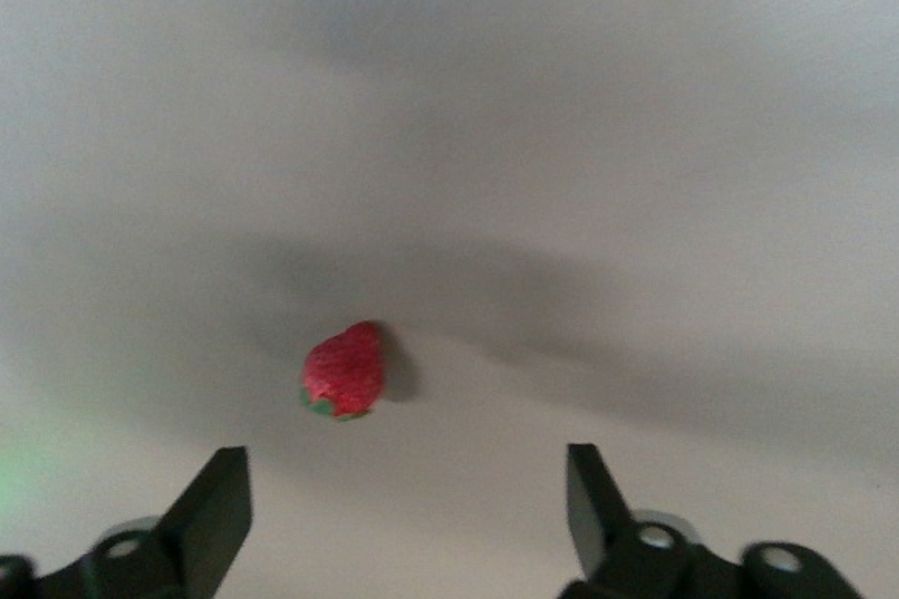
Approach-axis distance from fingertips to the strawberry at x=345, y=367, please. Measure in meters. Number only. 0.066
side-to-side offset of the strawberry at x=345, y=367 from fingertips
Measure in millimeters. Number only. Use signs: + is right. -28
